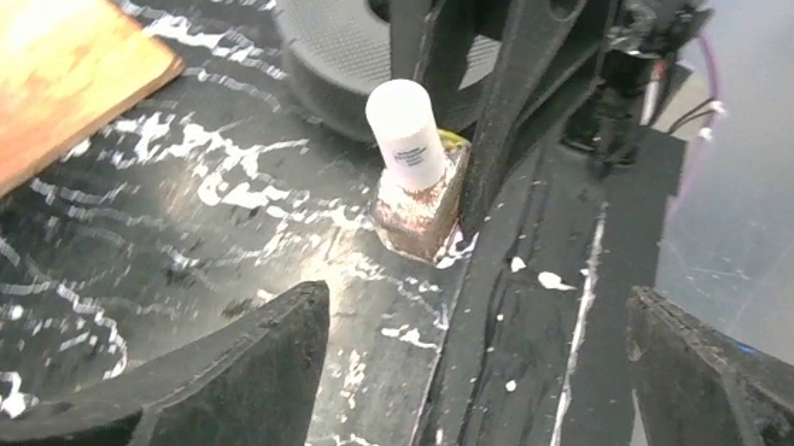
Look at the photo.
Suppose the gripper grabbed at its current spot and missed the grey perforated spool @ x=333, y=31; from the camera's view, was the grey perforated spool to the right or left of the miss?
Left
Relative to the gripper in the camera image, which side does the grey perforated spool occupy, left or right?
Left
